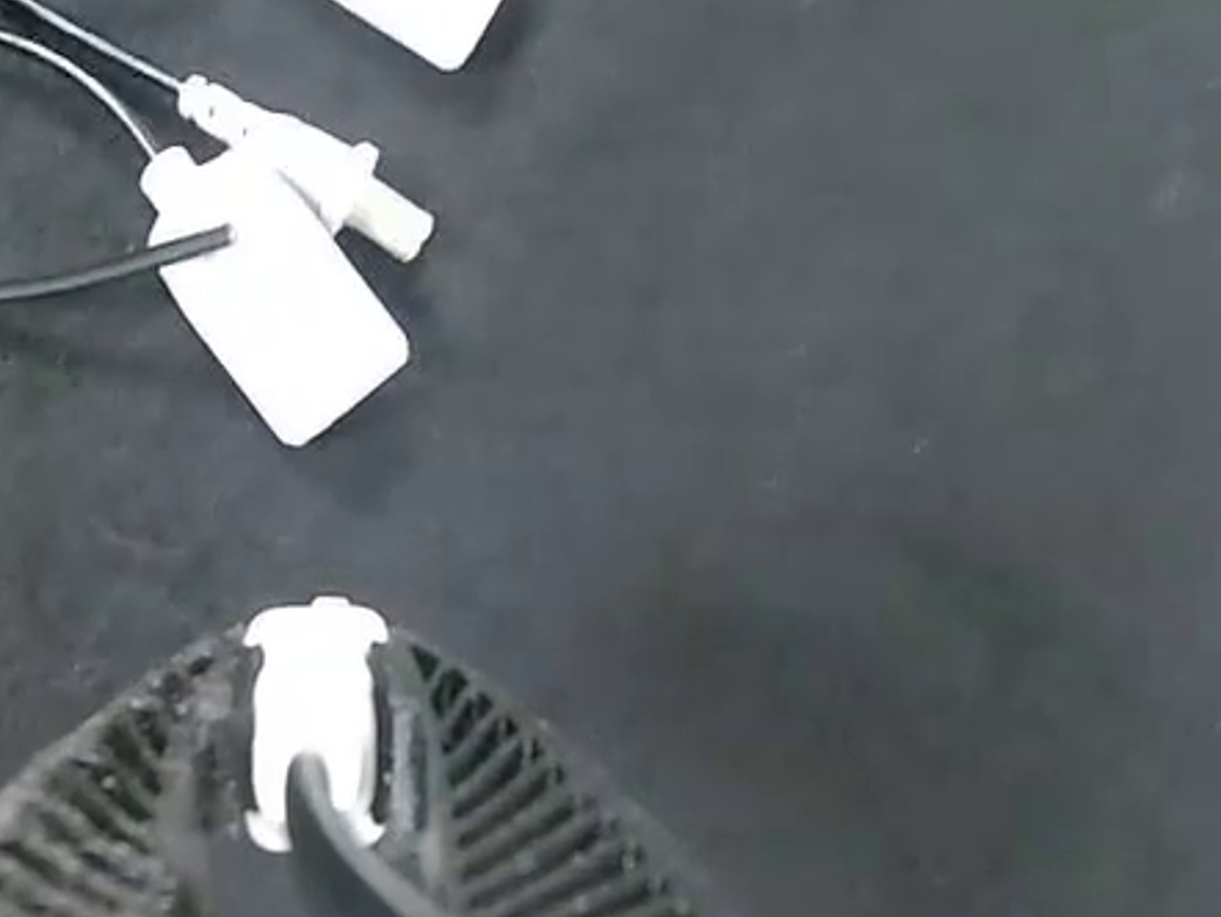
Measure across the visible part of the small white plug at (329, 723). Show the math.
Real size ≈ 1.2 cm
Edge pixels: (253, 725), (378, 723)
Size in the image = sqrt((378 - 253)^2 + (725 - 723)^2) = 125 px
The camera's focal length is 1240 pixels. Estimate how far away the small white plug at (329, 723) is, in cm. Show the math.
Distance from the camera = focal length * real size / size in the image = 1240 * 1.2 / 125 = 11.9 cm
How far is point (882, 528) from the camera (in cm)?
27.1
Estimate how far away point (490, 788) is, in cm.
10.8
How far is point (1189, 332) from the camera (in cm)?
28.8
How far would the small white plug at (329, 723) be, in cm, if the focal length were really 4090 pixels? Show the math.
Distance from the camera = focal length * real size / size in the image = 4090 * 1.2 / 125 = 39.3 cm
